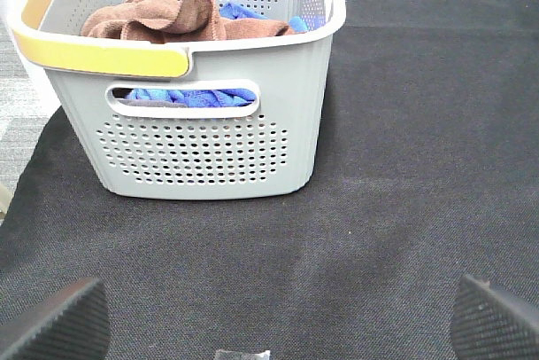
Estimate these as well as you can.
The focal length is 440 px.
Operator: aligned with the grey basket @ (204, 141) within 3 cm?
Robot: no
Operator: Q: lateral offset of the brown towel @ (168, 19) from the end effector's fingertips.
Robot: left: 10.4 cm
Operator: Check the wrist cam and decide if the hand goes up or down to aim at the brown towel @ (168, 19).
Robot: up
Operator: Report the distance the grey basket @ (204, 141) lies ahead of the fingertips along the gripper's heading.
Robot: 28.3 cm
